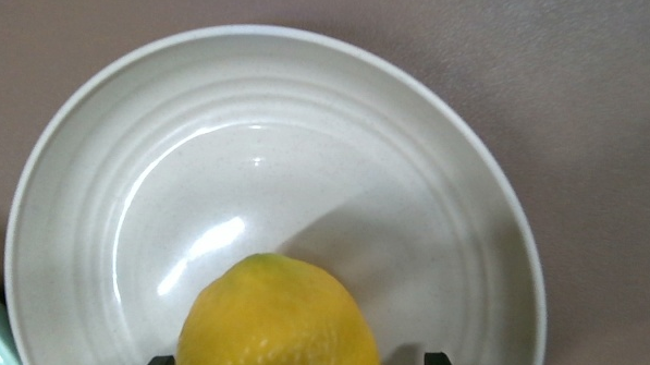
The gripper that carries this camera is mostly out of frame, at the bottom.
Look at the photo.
<question>What distance lies between the lemon at <280, 364> and the tips of the gripper?</question>
<answer>5.9 centimetres.</answer>
